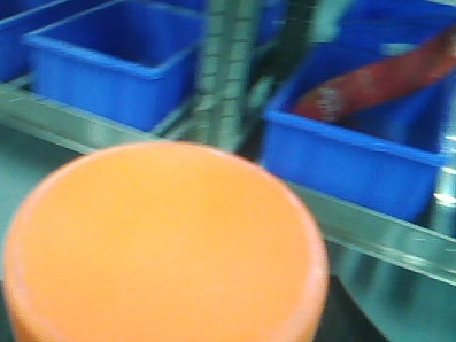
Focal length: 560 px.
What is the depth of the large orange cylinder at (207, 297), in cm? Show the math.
True span ≈ 4.8 cm
Edge pixels: (5, 297), (325, 297)
Span in the image = 325 - 5 = 320 px
Depth = focal length × true span / span in the image = 560 × 4.8 / 320 = 8.4 cm
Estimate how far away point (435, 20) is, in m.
1.45
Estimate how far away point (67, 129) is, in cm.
140.8
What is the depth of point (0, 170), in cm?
175.2
